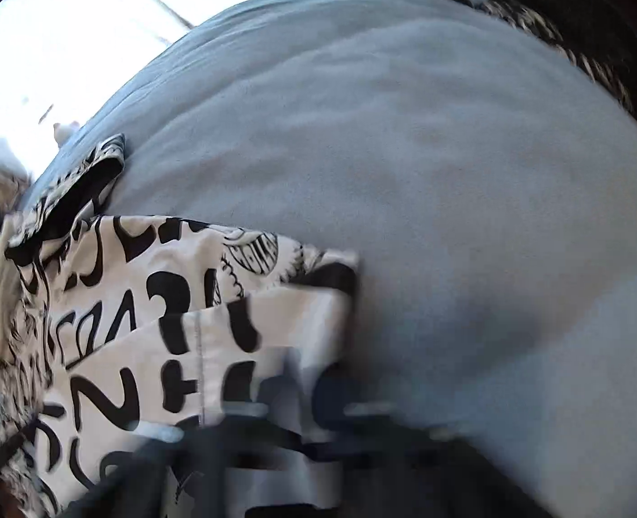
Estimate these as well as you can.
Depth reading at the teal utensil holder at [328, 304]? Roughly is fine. can't see any teal utensil holder
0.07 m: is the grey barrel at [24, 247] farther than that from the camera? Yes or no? grey barrel not found
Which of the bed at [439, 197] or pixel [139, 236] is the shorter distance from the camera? the bed at [439, 197]
